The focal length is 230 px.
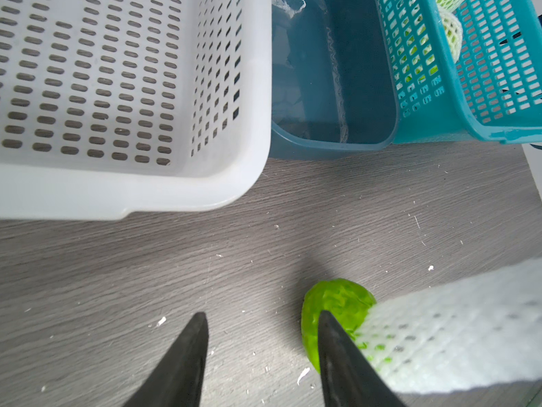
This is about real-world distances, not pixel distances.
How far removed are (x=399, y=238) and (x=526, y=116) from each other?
0.26 meters

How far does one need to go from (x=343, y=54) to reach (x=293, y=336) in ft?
0.98

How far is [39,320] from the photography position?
0.14 m

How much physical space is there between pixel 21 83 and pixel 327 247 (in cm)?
28.5

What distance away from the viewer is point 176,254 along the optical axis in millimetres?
184

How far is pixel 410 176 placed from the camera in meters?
0.33

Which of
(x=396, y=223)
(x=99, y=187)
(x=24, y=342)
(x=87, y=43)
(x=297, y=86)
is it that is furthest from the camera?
(x=396, y=223)

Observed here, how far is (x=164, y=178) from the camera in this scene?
0.09 m

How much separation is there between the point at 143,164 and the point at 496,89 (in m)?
0.50

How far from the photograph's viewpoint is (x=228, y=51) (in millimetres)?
143

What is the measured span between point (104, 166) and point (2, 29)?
0.377ft

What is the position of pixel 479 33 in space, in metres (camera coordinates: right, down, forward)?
(0.327, -0.251, 0.372)

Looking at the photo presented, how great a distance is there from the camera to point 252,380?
195 millimetres

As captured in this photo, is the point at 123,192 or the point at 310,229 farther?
the point at 310,229

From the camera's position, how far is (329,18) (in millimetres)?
295

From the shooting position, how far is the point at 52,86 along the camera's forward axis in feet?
0.53

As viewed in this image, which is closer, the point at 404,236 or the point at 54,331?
the point at 54,331

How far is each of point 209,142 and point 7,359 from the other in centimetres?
17.5

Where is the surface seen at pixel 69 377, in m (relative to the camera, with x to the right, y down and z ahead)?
(-0.131, 0.105, 0.145)

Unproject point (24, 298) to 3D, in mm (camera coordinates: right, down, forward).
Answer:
(-158, 57, 141)

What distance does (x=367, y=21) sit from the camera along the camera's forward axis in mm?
252

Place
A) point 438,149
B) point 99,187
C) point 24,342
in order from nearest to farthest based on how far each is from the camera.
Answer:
point 99,187 → point 24,342 → point 438,149

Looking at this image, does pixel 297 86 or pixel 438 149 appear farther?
pixel 438 149
